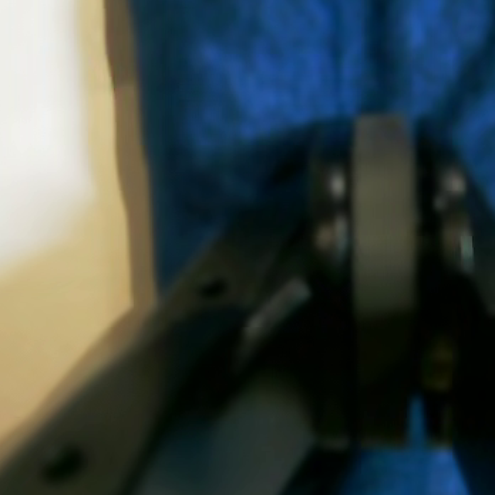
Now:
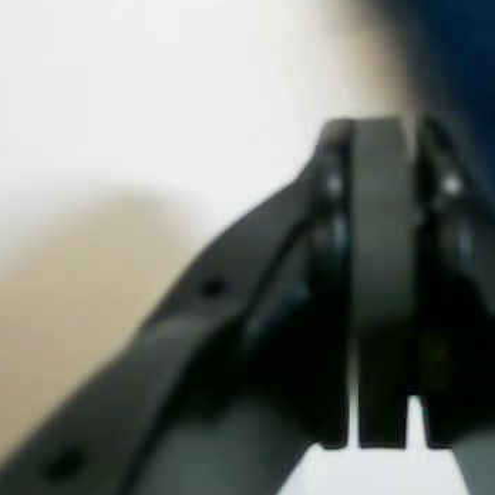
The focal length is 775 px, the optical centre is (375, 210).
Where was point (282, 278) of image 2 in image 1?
on the gripper
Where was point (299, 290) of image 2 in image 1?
on the gripper
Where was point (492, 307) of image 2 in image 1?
on the gripper
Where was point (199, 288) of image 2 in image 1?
on the gripper
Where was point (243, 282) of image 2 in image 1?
on the gripper
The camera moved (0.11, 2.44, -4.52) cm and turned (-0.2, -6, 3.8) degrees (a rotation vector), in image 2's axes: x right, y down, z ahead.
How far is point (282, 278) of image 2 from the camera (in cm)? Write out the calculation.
In image 1: it moves with the camera, so can't triangulate
Depth ≈ 8.8 cm
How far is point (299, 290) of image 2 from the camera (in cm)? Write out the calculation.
In image 1: it moves with the camera, so can't triangulate
Depth ≈ 8.8 cm
